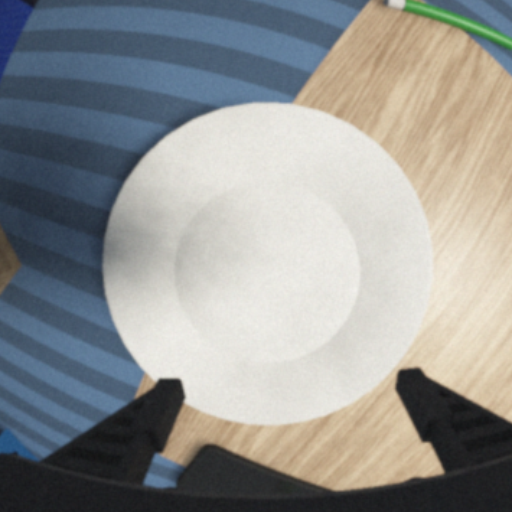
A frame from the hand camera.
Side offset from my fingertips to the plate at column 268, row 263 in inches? Just about 0.4 inches to the left.
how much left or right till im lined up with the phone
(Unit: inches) Something like 1.5 inches to the left.
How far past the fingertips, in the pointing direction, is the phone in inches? Approximately 3.3 inches.
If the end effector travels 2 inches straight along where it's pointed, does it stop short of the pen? yes
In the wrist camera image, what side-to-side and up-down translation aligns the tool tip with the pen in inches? Roughly 4.2 inches to the right and 7.3 inches up.
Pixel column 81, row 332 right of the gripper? no
